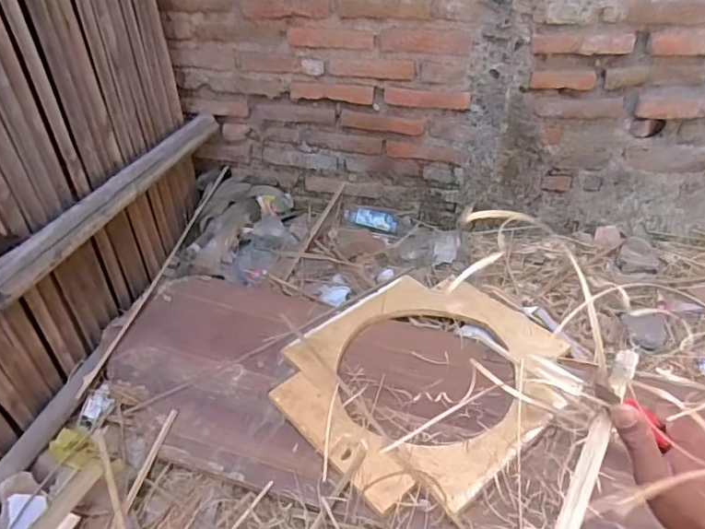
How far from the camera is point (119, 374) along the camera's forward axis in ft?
3.517

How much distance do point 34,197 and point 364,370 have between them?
64.8 centimetres

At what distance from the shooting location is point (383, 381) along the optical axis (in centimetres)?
101.7

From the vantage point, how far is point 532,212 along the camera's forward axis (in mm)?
1384

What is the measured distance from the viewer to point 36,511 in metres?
0.879

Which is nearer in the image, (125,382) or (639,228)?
(125,382)

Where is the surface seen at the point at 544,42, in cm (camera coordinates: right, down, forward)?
(40.8, -47.1, 117.3)

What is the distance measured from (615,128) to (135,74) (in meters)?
1.059

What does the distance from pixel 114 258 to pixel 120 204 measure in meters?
0.148

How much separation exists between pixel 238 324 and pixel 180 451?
0.905 feet

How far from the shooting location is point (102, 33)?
1.075 meters

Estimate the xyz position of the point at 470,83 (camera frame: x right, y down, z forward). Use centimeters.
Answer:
(26.4, -40.4, 123.6)

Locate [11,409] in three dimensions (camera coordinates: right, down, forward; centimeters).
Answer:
(-57.4, 24.5, 96.1)

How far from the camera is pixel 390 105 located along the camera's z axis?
1324 mm

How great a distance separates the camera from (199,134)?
135.1cm

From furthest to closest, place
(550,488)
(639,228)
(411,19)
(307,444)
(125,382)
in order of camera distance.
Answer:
(639,228) > (411,19) > (125,382) > (307,444) > (550,488)

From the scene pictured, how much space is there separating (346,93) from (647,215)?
2.586 ft

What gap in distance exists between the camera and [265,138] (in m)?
1.478

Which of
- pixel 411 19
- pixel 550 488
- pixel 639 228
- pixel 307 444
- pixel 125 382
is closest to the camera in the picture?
pixel 550 488

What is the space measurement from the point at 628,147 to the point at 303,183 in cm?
81.3

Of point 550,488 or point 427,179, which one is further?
point 427,179

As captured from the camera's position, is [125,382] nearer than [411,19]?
Yes

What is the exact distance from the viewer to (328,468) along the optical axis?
2.865 feet
